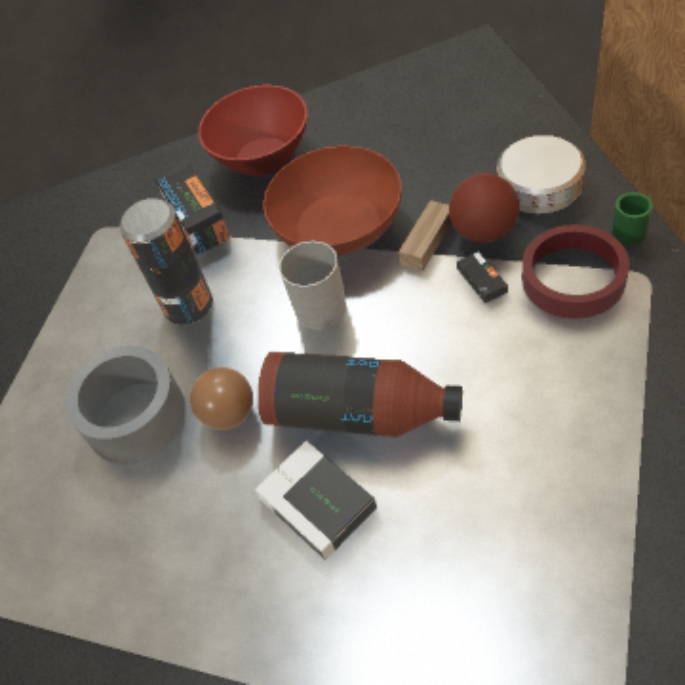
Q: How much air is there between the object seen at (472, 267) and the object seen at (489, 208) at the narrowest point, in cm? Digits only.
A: 1.0
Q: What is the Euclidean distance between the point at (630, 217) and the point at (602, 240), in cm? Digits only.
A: 3.2
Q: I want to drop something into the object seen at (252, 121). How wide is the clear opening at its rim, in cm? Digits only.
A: 12.0
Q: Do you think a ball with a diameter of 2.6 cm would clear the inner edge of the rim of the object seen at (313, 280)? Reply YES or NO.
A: YES
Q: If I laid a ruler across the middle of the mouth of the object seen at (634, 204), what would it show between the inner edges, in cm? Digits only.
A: 2.6
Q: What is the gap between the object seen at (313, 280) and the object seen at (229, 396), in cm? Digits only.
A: 8.6
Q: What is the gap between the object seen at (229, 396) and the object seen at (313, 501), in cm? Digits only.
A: 5.7
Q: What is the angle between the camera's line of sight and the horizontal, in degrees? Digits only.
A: 54
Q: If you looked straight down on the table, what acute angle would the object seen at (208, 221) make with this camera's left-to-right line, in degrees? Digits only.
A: 61
